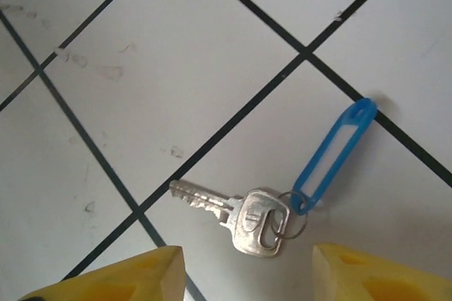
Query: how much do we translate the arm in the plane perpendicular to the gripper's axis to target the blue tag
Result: 35 millimetres to the right; 8 millimetres up
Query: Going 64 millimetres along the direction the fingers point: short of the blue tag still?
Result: no
